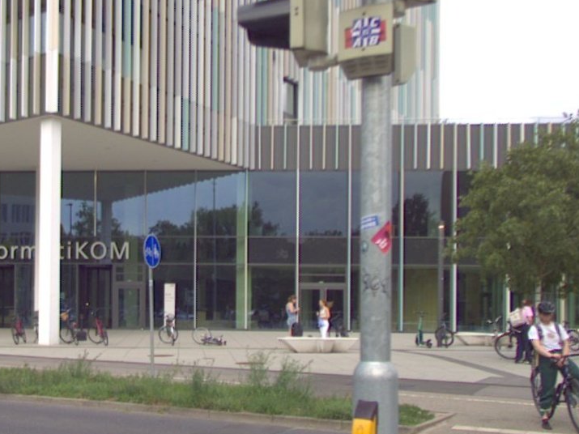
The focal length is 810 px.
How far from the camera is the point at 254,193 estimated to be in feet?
134

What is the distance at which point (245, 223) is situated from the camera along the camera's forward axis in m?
40.4

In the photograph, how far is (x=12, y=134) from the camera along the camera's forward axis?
31.0 meters

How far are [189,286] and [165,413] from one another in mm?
27977

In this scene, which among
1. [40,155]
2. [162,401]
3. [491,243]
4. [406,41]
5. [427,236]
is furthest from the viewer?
[427,236]

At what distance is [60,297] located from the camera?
28.3 m

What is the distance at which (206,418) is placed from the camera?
38.1 feet

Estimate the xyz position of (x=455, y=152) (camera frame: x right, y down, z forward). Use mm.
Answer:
(7702, -2906, 42162)

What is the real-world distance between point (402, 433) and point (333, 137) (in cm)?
3163

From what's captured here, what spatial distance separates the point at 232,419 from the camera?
11.8 metres

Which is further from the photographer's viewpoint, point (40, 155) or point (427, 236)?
point (427, 236)

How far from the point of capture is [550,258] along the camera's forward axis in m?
21.9

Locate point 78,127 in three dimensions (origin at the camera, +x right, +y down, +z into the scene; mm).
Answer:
(-7982, -3398, 30367)

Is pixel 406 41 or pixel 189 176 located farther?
pixel 189 176

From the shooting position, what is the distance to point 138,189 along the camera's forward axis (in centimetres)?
4686

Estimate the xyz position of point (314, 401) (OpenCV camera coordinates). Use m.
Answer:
(0.38, 2.81, 12.89)

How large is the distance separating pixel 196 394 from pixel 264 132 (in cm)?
2956

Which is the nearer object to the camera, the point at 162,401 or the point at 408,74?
the point at 408,74

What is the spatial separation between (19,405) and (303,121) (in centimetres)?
3527

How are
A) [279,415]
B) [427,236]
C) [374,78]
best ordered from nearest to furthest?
[374,78] < [279,415] < [427,236]

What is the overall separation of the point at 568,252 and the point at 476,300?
61.6 metres

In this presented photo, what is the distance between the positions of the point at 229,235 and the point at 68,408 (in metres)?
28.5

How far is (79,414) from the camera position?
1168 centimetres
